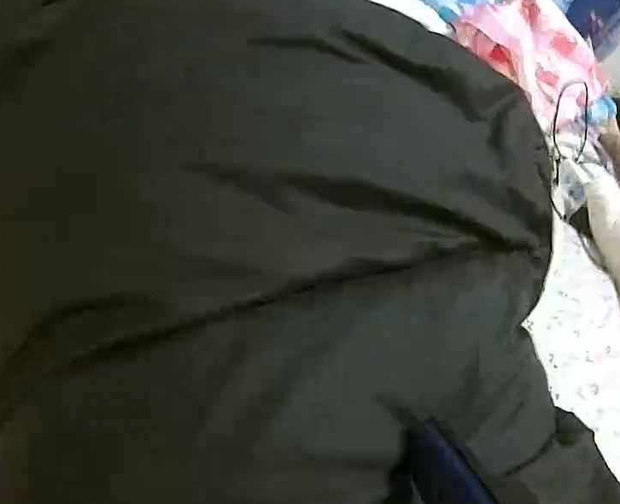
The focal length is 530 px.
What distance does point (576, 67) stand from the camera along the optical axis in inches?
40.17

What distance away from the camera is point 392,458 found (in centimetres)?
10.0

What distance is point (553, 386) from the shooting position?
458mm

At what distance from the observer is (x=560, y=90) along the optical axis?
38.56 inches

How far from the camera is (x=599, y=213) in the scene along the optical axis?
80.6 centimetres

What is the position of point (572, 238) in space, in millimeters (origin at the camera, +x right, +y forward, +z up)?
(431, 776, 26)

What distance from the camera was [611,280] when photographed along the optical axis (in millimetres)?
740

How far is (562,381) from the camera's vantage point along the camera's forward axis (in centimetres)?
47.1

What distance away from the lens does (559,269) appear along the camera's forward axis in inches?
25.19

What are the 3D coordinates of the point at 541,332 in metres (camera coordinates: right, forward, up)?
(0.246, 0.506, -0.079)

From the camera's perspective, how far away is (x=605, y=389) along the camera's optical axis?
52.1 centimetres
